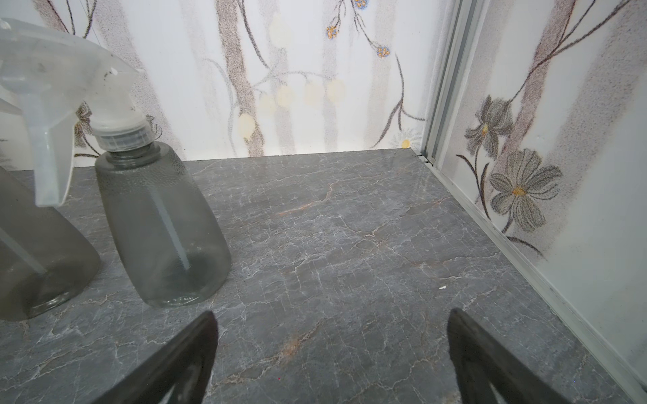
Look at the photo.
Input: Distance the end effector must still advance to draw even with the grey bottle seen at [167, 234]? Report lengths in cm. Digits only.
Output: 8.6
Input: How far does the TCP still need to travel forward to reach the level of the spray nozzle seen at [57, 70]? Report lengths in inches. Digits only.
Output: 2.2
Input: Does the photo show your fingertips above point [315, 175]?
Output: no
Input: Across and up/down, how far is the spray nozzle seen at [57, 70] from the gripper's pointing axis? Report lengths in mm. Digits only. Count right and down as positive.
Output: -129, -89
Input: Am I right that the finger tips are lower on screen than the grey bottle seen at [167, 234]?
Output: yes
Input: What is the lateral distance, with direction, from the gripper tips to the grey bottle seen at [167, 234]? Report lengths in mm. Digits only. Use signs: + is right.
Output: -129
